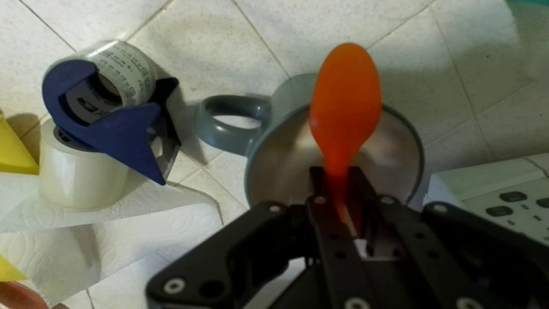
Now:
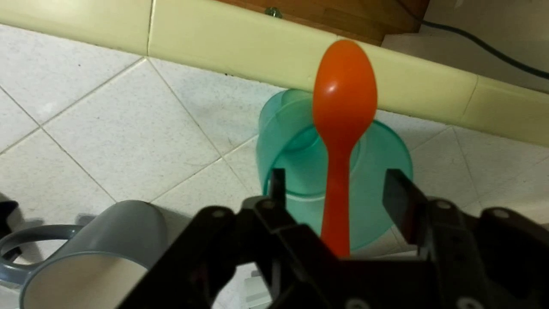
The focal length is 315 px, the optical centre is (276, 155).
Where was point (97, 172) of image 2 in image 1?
[271, 34]
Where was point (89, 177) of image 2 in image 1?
[261, 42]
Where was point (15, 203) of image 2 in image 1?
[175, 81]
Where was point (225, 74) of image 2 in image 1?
out of view
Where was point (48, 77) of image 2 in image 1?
out of view
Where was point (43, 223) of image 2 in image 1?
hidden
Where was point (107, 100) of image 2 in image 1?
out of view
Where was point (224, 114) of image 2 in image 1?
out of view
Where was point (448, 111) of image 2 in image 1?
out of view
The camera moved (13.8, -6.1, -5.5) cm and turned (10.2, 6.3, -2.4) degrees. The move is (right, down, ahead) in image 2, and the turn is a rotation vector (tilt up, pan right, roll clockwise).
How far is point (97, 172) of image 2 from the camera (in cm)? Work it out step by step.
In image 1: (271, 34)
Lens distortion: small
With the camera's turn undone = (271, 34) rotated by (-10.2, -6.3, 2.4) degrees = (241, 93)
Disparity in x = 241 − 97 = 144 px
Pixels from centre = 241 − 276 = -35 px
Depth = (focal length × move right − pixels from centre × move ahead) ÷ disparity = (315 × 13.8 − (-35) × (-5.5)) ÷ 144 = (4347 − 192.5) ÷ 144 = 4154.5 ÷ 144 = 28.9 cm
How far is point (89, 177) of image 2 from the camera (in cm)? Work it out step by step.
In image 1: (261, 42)
Lens distortion: small
With the camera's turn undone = (261, 42) rotated by (-10.2, -6.3, 2.4) degrees = (231, 100)
Disparity in x = 231 − 89 = 142 px
Pixels from centre = 231 − 276 = -45 px
Depth = (focal length × move right − pixels from centre × move ahead) ÷ disparity = (315 × 13.8 − (-45) × (-5.5)) ÷ 142 = (4347 − 247.5) ÷ 142 = 4099.5 ÷ 142 = 28.9 cm
